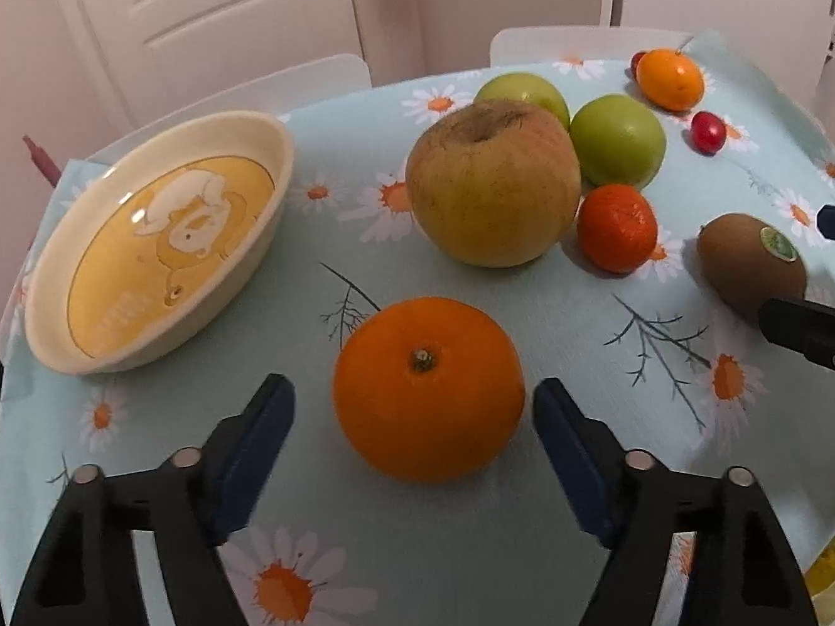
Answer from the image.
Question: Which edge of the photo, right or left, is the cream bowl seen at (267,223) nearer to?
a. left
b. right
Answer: a. left

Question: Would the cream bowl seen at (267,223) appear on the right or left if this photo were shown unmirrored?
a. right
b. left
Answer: b. left

